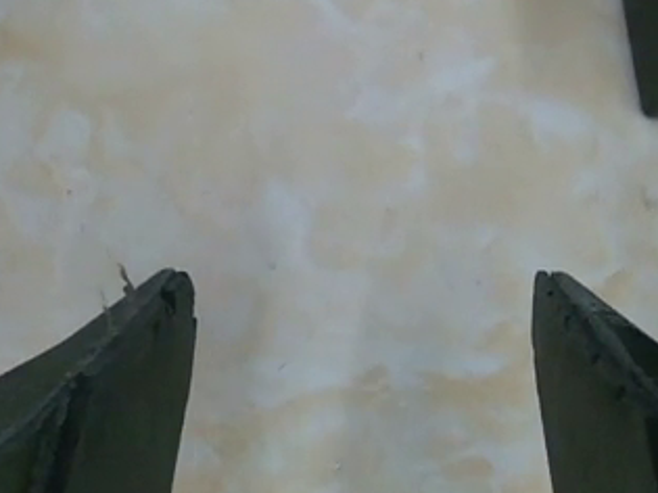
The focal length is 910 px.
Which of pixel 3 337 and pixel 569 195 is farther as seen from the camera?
pixel 569 195

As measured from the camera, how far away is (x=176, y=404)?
0.14 m

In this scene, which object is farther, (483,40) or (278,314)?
(483,40)

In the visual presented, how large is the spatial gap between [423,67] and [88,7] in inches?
4.03

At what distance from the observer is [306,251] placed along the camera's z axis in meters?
0.26

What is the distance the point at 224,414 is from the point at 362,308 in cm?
4.7

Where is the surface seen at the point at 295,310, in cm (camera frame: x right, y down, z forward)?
(-0.9, 1.7, 25.4)

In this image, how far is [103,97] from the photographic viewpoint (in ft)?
0.86

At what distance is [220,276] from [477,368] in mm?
76

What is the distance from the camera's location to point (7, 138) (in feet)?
0.84

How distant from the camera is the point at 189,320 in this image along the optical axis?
0.16 metres

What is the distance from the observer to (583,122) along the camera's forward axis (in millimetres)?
276

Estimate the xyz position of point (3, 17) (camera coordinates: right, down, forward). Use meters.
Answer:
(-0.096, -0.068, 0.264)

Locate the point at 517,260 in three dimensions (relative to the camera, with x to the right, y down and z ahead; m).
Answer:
(0.055, 0.004, 0.263)

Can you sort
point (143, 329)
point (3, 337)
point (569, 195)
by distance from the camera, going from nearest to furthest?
point (143, 329) < point (3, 337) < point (569, 195)

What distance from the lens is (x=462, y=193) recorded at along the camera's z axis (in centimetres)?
26.6

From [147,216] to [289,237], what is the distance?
0.132 feet

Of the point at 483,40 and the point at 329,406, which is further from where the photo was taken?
the point at 483,40

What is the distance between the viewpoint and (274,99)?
267 mm

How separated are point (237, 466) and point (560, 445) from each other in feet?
0.41

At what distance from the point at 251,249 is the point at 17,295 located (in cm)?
6.4

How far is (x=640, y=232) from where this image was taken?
269mm

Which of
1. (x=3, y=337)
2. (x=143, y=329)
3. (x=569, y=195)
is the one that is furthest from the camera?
(x=569, y=195)
